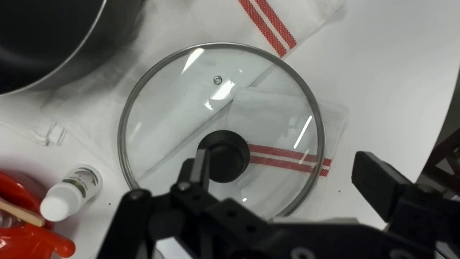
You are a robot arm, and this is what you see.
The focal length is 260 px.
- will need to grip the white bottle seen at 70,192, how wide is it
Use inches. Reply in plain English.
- Side to side, the width of the white bottle seen at 70,192 is about 1.4 in.
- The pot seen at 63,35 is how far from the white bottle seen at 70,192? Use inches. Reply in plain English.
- Measured point to point, the white bottle seen at 70,192 and the pot seen at 63,35 are 6.8 in apart.
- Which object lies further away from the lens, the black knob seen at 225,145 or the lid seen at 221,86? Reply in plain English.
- Seen from the camera, of the black knob seen at 225,145 and the lid seen at 221,86 the further one is the lid.
